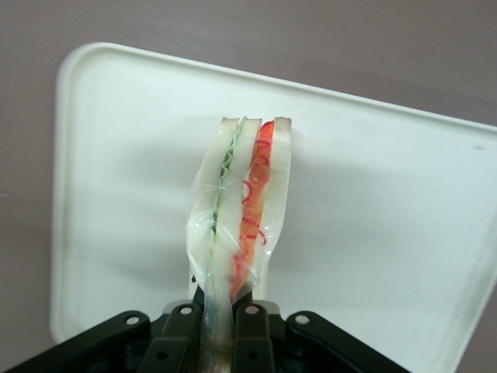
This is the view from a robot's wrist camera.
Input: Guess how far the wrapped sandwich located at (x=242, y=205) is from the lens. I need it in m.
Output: Close to 0.13m.
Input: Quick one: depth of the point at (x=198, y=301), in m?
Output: I'd say 0.13m.
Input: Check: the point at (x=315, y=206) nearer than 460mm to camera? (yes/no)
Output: Yes
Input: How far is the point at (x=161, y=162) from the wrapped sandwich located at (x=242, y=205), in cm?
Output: 12cm
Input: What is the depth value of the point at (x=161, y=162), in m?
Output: 0.24m.
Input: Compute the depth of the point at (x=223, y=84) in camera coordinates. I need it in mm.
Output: That's 223mm.
